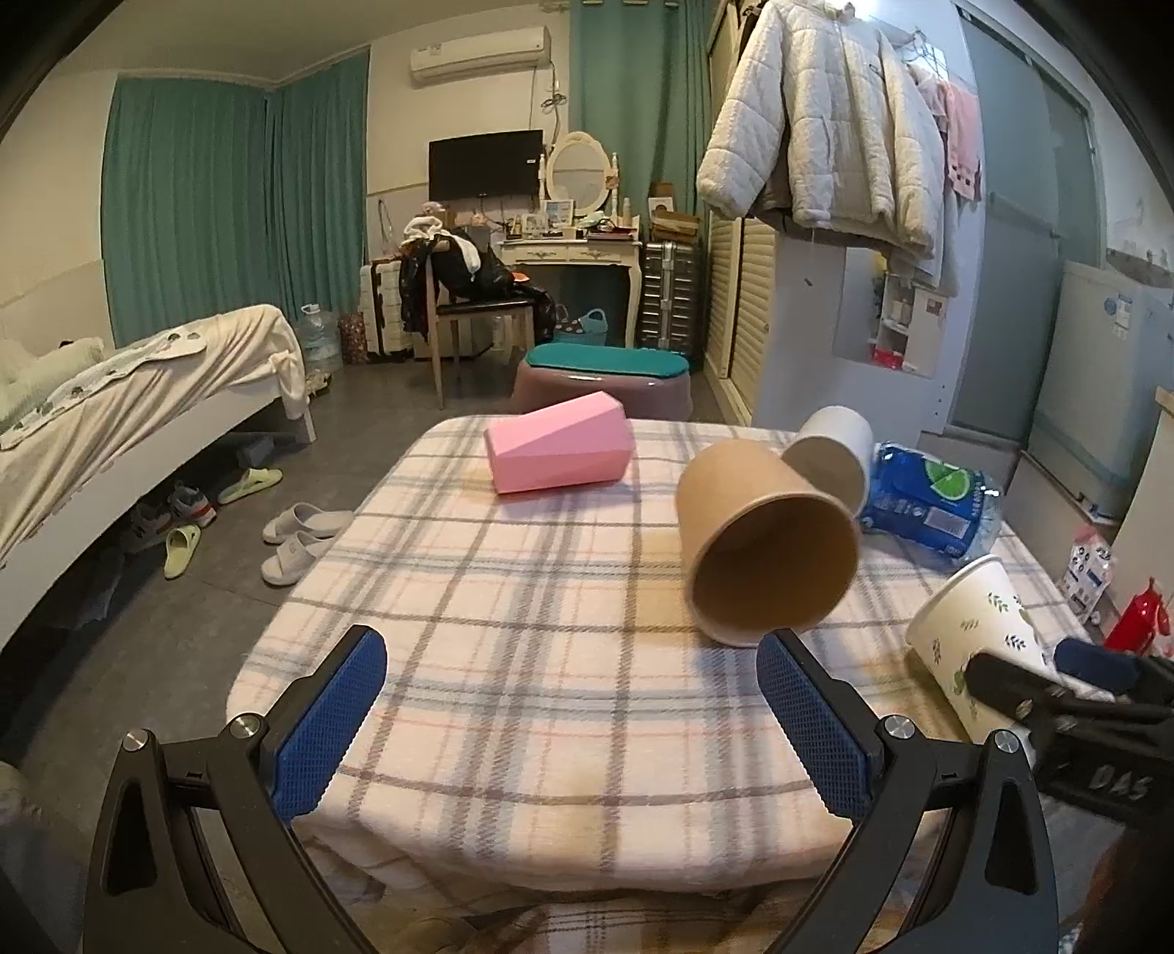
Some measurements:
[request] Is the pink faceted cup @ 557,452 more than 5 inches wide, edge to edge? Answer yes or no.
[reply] No
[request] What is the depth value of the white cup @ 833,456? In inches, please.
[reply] 10.6 inches
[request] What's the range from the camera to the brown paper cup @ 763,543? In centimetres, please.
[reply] 25.8 centimetres
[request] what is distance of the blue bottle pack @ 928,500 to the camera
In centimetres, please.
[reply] 24.2 centimetres
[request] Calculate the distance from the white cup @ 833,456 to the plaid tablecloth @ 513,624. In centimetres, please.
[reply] 23.3 centimetres
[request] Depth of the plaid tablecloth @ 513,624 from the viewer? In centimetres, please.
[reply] 22.8 centimetres
